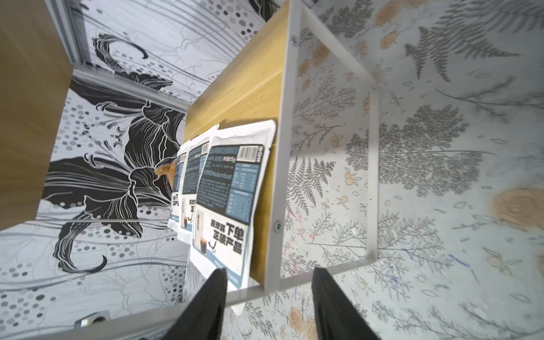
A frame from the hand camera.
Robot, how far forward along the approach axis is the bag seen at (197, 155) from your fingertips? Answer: 15.3 centimetres along the approach axis.
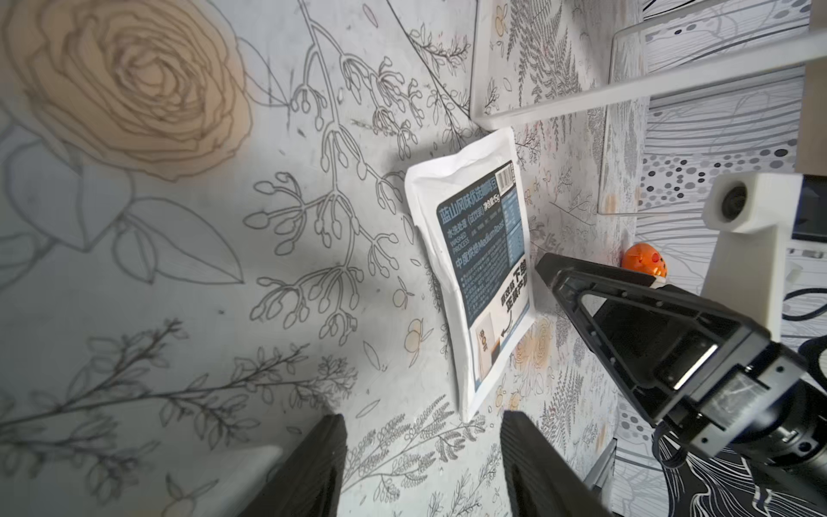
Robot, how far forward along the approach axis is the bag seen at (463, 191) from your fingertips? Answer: 6.8 centimetres along the approach axis.
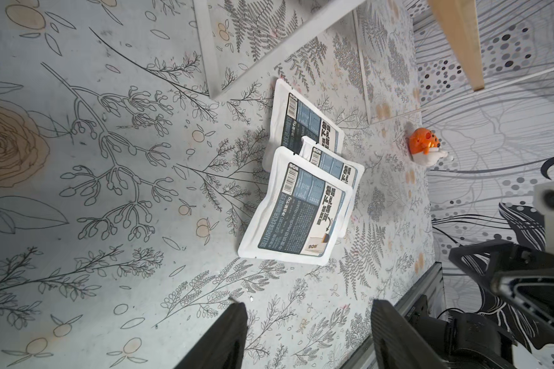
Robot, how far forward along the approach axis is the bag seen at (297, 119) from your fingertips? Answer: 18.4 centimetres along the approach axis.
